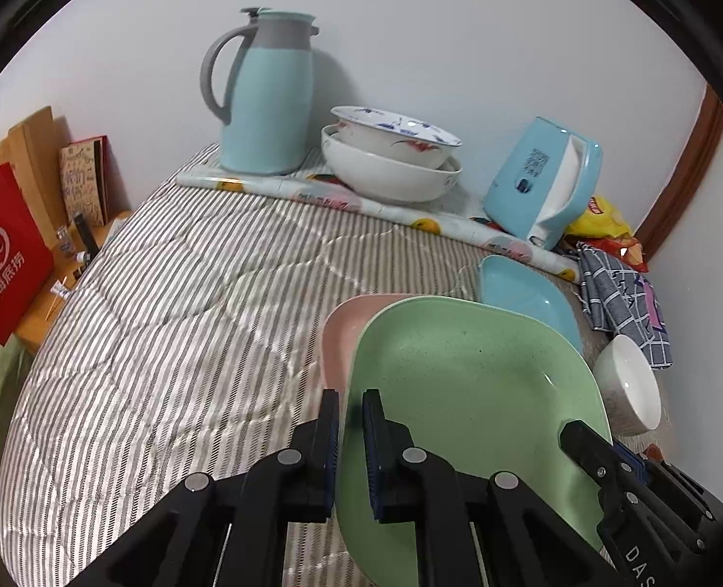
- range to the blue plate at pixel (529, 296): 330mm
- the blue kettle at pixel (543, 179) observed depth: 352mm
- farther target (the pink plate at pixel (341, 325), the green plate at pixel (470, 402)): The pink plate
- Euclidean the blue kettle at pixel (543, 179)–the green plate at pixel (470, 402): 368mm
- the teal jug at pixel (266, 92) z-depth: 297mm
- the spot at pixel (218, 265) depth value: 263mm
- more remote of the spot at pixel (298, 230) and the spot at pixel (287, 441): The spot at pixel (298, 230)
